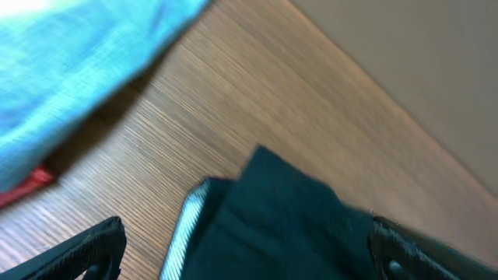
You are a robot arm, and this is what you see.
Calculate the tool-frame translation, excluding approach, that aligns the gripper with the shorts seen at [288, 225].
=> The sideways and vertical offset from the gripper's axis to the shorts seen at [288, 225] is 3.4 centimeters to the right and 9.2 centimeters down.
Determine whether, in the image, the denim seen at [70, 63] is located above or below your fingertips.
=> In the image, the denim seen at [70, 63] is above the fingertips.
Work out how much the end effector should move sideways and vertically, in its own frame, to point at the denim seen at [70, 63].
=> The alignment correction needed for the denim seen at [70, 63] in the gripper frame is 12.3 centimeters to the left and 4.4 centimeters up.
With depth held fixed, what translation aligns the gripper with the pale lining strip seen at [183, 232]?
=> 4.7 centimeters to the left and 6.8 centimeters down, then it's aligned.
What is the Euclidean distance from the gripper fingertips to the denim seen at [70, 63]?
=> The gap is 16.9 centimeters.
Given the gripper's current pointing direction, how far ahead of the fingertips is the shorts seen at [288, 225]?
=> 9.5 centimeters along the approach axis.
